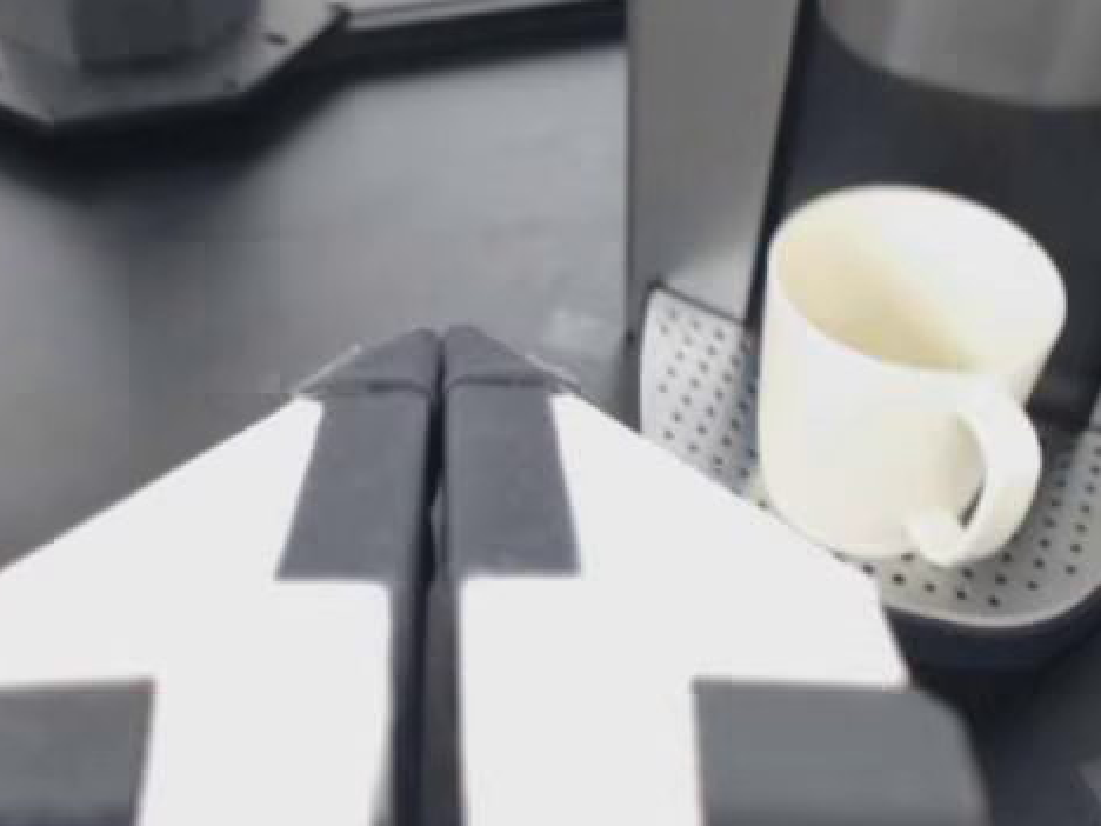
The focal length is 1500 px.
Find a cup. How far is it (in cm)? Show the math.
Location: (913, 307)
Endpoints: (886, 557), (927, 190)
Apparent size = √((927 − 886)² + (557 − 190)²) = 369 px
Real size ≈ 11.1 cm
Depth = focal length × real size ÷ apparent size = 1500 × 11.1 ÷ 369 = 45.1 cm
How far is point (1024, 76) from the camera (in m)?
0.341
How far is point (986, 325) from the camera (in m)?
0.448
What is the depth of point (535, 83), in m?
0.697
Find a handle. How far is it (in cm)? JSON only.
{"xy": [991, 415], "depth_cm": 39.1}
